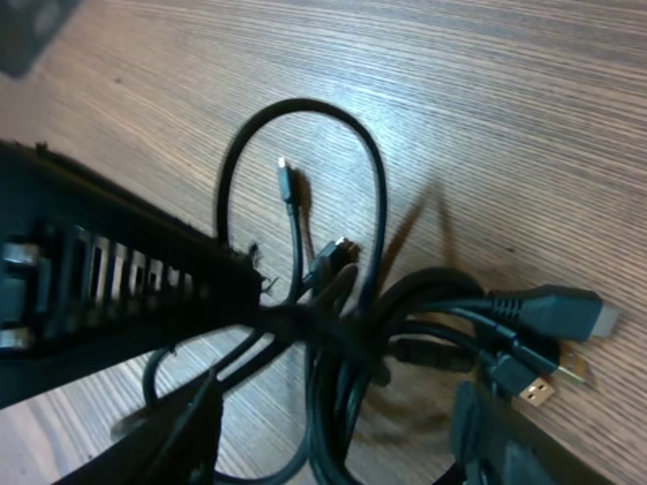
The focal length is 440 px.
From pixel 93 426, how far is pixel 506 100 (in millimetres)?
360

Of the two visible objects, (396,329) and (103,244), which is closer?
(103,244)

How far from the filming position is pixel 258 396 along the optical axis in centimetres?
26.1

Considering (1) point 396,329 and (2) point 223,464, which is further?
(2) point 223,464

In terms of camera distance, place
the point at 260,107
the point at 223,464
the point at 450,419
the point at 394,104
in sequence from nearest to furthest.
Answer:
the point at 450,419, the point at 394,104, the point at 223,464, the point at 260,107

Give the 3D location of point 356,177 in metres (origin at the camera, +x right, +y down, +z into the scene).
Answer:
(0.019, -0.037, 0.249)

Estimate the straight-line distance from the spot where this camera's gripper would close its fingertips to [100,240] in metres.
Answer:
0.077

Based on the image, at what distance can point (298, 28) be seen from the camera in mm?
289

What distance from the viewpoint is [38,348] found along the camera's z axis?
113 millimetres

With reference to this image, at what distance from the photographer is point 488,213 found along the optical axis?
0.207 meters

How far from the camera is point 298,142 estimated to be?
27.5 centimetres

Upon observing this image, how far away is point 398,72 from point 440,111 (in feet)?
0.121

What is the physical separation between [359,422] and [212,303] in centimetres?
12.9

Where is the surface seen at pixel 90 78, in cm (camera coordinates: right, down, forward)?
(-21.6, -15.3, 41.5)

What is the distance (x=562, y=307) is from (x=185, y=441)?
0.149 m

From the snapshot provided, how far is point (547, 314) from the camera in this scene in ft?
0.550

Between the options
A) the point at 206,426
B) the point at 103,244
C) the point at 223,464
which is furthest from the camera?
the point at 223,464

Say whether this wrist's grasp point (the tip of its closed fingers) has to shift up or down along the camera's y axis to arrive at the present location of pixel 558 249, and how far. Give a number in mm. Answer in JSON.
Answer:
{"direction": "up", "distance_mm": 31}

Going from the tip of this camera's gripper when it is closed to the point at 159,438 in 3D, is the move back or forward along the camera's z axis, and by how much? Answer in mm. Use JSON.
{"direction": "back", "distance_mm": 27}

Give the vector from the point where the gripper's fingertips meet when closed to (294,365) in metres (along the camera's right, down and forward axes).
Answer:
(-0.020, 0.036, 0.156)

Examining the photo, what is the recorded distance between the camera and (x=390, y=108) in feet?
0.802

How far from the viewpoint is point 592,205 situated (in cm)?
18.4

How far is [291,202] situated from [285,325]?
121 millimetres

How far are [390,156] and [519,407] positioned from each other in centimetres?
14.0

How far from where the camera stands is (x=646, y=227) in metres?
0.173

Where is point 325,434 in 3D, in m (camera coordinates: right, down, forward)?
(0.001, 0.084, 0.190)

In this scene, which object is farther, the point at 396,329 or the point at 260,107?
the point at 260,107
